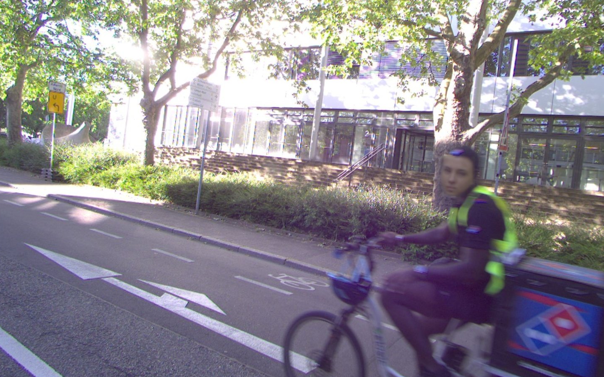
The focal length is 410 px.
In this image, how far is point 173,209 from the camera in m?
12.0

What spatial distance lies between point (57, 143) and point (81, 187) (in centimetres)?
481

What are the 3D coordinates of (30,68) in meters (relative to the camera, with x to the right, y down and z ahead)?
(-12.86, -5.48, 20.15)

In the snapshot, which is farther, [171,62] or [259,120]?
[259,120]

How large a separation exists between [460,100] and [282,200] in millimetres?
4973

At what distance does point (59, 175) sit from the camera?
15.4 m

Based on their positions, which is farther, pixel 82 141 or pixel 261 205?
pixel 82 141

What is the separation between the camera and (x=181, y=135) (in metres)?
29.6

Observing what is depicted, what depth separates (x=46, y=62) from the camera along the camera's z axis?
20220 mm

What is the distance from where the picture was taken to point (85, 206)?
1126cm

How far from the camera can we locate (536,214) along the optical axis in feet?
6.64

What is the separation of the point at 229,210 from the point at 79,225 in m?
3.67

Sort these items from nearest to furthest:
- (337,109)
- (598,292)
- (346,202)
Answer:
(598,292), (346,202), (337,109)

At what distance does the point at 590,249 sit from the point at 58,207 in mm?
11960

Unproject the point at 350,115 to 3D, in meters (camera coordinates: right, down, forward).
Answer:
(3.41, -4.96, 29.15)

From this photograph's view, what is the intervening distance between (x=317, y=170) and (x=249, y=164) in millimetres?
3951

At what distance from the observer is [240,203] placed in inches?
430

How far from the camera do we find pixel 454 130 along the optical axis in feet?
27.8

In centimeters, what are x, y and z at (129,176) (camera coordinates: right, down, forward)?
(-554, -36, 1358)

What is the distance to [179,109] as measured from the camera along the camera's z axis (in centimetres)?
3439

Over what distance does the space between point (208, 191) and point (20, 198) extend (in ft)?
16.1

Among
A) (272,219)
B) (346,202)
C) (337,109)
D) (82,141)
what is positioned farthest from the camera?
(337,109)

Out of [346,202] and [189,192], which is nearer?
[346,202]
